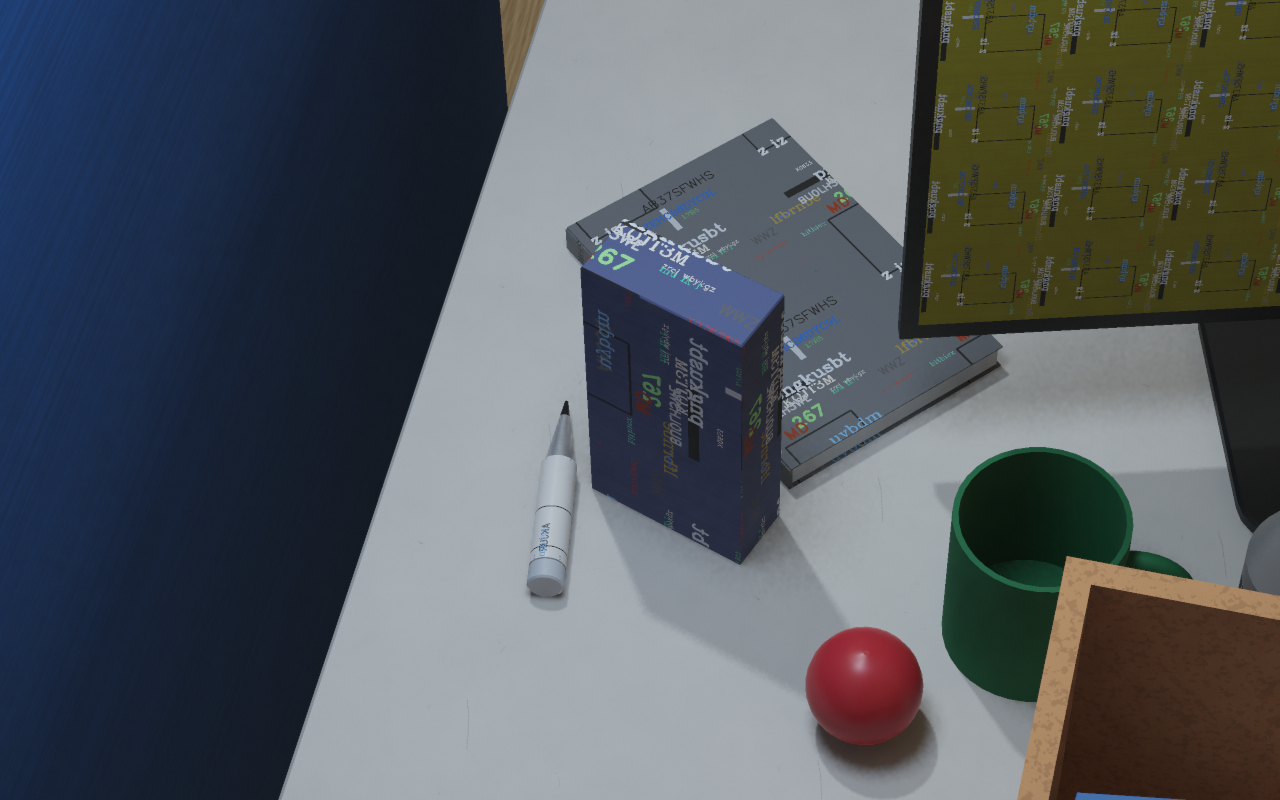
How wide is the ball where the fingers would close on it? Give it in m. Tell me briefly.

From the image, the width of the ball is estimated at 0.06 metres.

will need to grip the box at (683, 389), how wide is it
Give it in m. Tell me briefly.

The width across the box at (683, 389) works out to 0.10 metres.

